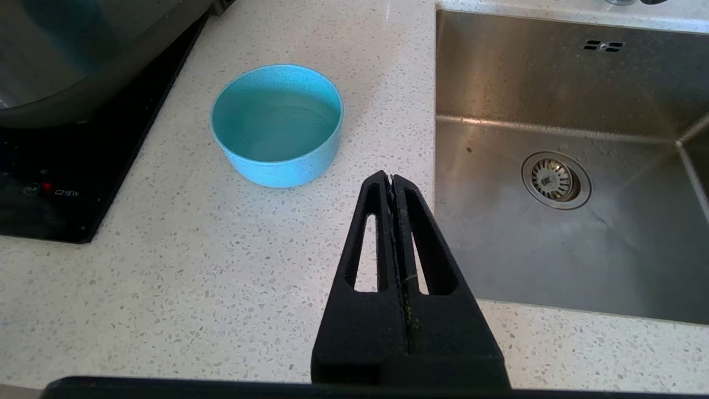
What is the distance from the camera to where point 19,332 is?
0.257 meters

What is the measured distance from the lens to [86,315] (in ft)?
0.862

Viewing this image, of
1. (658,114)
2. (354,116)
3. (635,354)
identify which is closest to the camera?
(635,354)

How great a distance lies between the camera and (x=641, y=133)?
51.0 cm

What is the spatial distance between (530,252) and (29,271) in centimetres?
49.6

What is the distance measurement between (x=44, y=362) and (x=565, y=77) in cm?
60.4

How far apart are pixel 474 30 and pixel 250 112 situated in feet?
0.962

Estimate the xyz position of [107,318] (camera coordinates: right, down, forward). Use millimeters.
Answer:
(-183, 88, 262)

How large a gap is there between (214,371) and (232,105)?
21.7cm

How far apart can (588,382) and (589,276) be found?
21.5 centimetres

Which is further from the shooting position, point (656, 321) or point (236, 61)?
point (236, 61)

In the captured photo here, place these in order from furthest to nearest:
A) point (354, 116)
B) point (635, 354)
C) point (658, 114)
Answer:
point (658, 114)
point (354, 116)
point (635, 354)

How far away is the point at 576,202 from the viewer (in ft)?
1.540

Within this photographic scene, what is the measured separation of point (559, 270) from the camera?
422mm

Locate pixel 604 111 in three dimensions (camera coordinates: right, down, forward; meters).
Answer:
(0.348, -0.122, 0.491)

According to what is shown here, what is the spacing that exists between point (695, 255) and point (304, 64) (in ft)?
1.722

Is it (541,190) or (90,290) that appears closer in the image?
(90,290)

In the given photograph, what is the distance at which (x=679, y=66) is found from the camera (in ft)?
1.415

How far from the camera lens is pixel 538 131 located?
1.719 ft

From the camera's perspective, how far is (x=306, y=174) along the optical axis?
0.300 meters

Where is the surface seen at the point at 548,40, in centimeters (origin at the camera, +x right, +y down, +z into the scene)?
(23.7, -19.4, 43.1)

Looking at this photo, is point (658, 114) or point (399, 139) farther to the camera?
point (658, 114)

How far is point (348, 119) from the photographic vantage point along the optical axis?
0.351 metres
